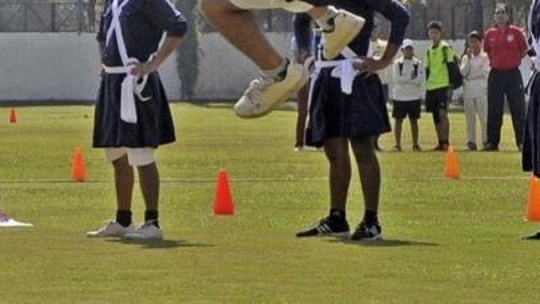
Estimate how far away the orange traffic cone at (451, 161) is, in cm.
2726.6
